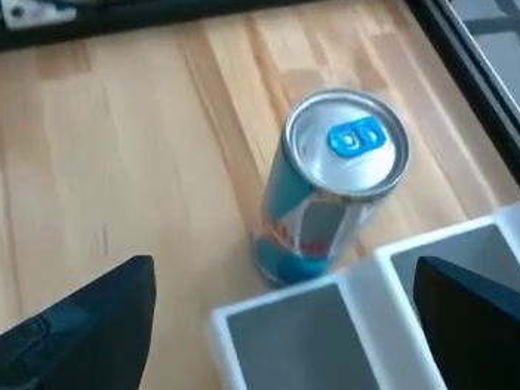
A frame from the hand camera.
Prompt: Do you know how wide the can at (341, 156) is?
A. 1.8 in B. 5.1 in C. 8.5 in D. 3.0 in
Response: A

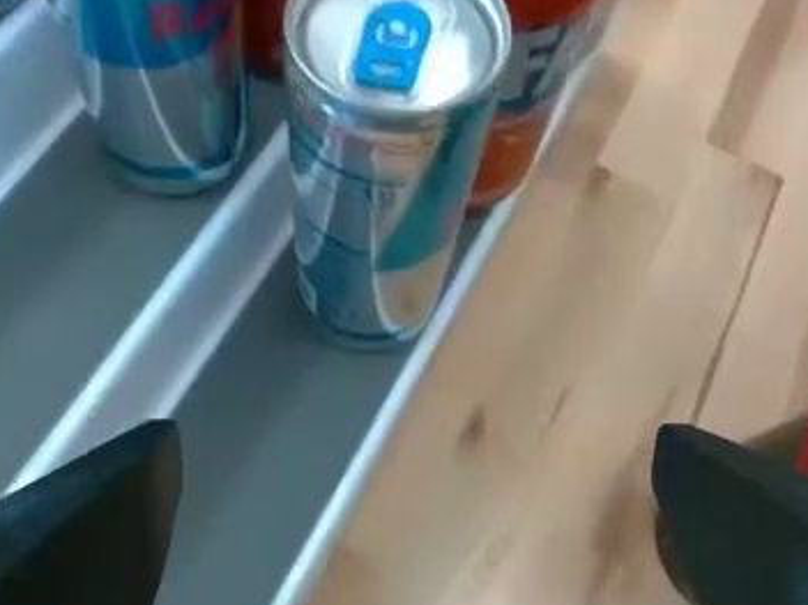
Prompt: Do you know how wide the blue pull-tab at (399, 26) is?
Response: 0.5 in

